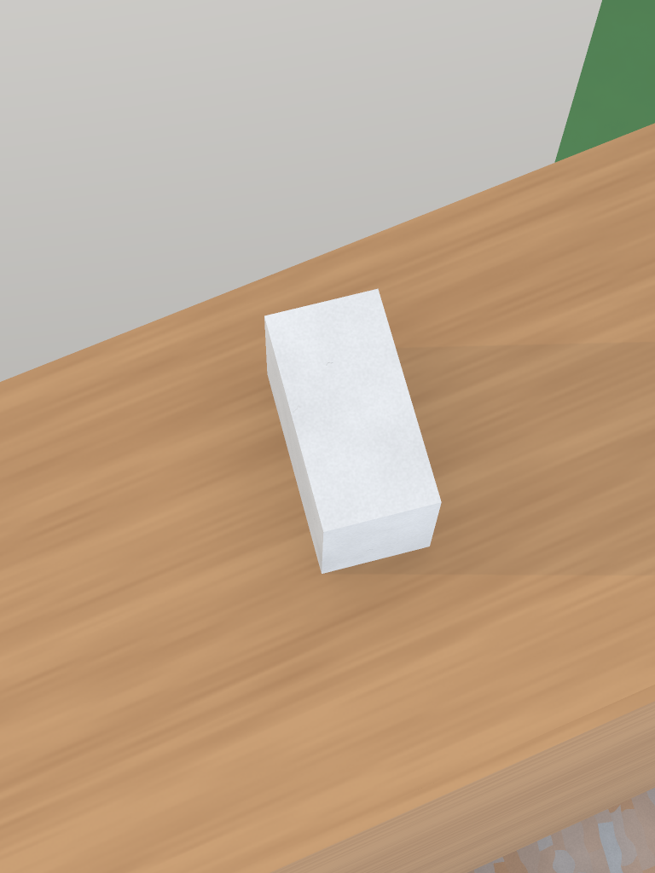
Is pixel x=618, y=796 further away from the camera than the block located at x=350, y=430?
=> yes
what depth is pixel x=185, y=125 at
Round it.
=> The camera is 144 centimetres from pixel x=185, y=125.
Where along the depth axis is pixel x=542, y=216, counting from the camera? Round it.
=> It's about 52 centimetres away.
In three-dimensional space, how far apart are pixel x=185, y=125 and the block located at x=350, y=430? Round it.
=> They're about 103 centimetres apart.
How far back from the lens is pixel x=482, y=852? Round it.
=> Close to 84 centimetres.
